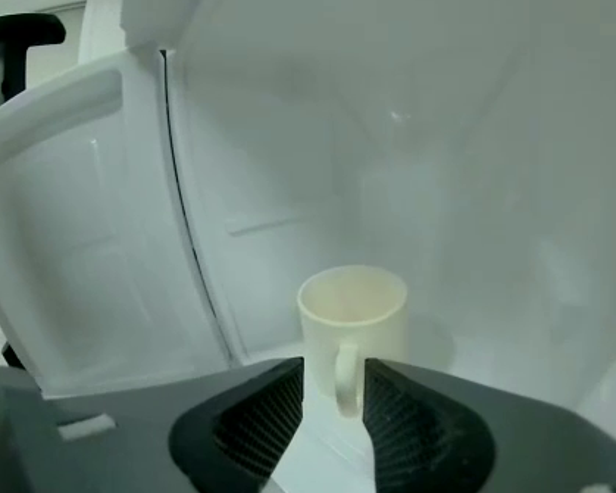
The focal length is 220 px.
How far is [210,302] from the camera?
198mm

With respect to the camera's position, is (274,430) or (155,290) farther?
(155,290)

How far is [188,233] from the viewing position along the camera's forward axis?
0.176 m

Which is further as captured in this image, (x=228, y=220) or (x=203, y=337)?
(x=203, y=337)

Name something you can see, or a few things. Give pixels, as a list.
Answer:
- cream cup (350, 309)

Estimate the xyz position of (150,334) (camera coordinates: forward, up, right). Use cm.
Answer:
(19.2, -8.5, -15.9)

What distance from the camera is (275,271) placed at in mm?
205

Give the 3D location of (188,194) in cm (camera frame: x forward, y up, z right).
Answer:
(16.8, 4.1, -9.5)

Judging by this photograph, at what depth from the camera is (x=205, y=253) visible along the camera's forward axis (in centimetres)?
18.2

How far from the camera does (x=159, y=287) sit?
183 millimetres

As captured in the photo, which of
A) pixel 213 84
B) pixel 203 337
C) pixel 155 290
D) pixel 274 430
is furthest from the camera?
pixel 203 337

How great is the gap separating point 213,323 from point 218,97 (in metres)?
0.198

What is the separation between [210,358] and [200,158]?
7.67 inches

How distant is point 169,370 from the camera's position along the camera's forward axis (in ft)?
0.687

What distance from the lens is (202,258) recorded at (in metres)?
0.183

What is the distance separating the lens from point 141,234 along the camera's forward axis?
6.55 inches

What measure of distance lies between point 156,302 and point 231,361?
0.321 feet

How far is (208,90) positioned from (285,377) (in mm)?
203
